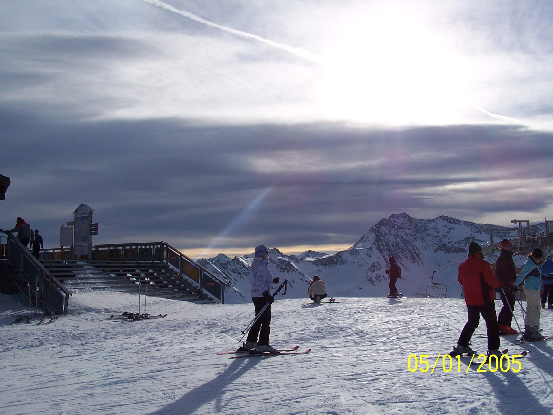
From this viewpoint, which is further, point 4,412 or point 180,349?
point 180,349

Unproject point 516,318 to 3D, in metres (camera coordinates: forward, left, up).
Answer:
(10.95, -5.39, -2.49)

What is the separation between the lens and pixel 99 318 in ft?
46.1

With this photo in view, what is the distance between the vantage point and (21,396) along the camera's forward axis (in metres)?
5.99

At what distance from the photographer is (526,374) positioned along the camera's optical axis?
19.9ft

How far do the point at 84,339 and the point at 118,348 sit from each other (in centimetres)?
175

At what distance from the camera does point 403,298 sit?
17.7 m

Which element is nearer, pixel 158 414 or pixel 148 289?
pixel 158 414

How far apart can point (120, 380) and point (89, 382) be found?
41 cm

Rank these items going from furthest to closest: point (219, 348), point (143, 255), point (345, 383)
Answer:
point (143, 255) > point (219, 348) > point (345, 383)

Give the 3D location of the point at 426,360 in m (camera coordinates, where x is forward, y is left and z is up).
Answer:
(6.97, -2.14, -2.19)

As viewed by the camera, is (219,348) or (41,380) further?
(219,348)

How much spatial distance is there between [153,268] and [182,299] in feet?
11.3

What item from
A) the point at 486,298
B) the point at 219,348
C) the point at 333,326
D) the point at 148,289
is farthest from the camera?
the point at 148,289

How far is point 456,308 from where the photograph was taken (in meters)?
13.5

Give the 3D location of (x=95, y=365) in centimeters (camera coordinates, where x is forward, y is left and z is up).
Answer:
(780, 289, -253)

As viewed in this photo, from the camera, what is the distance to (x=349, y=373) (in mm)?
6473

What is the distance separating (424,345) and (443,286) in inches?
532

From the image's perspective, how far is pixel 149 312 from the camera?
1594 centimetres

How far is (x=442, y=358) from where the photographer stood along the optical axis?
23.1 ft

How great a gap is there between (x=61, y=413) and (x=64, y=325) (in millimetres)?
8194

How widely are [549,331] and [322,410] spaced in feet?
20.9

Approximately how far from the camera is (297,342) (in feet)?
30.5
